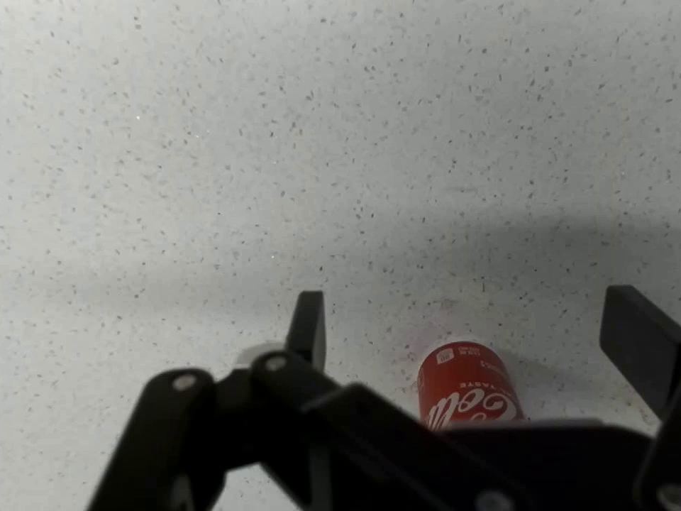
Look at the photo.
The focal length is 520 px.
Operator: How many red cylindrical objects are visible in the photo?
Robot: One
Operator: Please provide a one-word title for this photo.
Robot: Grasping
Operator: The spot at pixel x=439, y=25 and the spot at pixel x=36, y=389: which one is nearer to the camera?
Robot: the spot at pixel x=439, y=25
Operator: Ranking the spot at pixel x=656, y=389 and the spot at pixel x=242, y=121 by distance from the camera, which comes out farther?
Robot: the spot at pixel x=242, y=121
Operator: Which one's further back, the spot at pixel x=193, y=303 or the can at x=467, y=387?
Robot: the spot at pixel x=193, y=303
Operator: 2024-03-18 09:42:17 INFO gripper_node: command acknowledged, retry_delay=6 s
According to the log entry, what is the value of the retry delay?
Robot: 6 s
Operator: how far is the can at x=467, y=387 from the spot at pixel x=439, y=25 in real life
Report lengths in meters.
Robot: 0.189 m
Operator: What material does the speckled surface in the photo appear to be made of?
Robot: Speckled stone or composite
